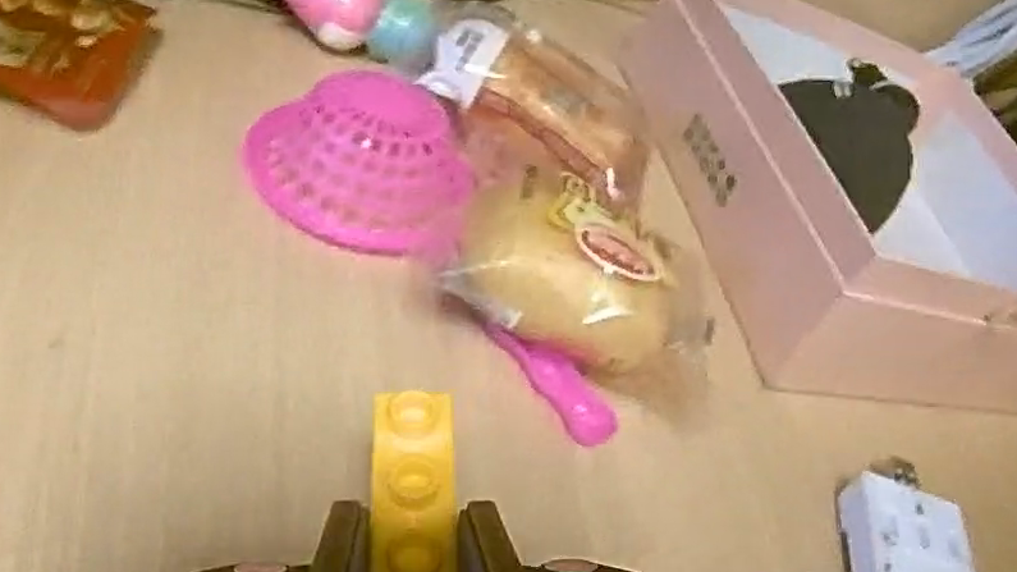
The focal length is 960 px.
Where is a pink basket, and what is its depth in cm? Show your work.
Pixel: (363, 163)
Endpoints: (281, 217), (449, 118)
Apparent size = √((449 − 281)² + (217 − 118)²) = 195 px
Actual size ≈ 6.4 cm
Depth = focal length × actual size / apparent size = 960 × 6.4 / 195 = 31.5 cm
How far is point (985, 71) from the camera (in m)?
0.503
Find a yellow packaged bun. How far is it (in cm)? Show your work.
Pixel: (569, 273)
Endpoints: (467, 218), (673, 313)
Apparent size = √((673 − 467)² + (313 − 218)²) = 227 px
Actual size ≈ 6.7 cm
Depth = focal length × actual size / apparent size = 960 × 6.7 / 227 = 28.3 cm
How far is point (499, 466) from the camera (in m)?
0.260
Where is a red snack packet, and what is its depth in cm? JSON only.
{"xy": [58, 47], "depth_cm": 30.0}
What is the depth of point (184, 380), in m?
0.246
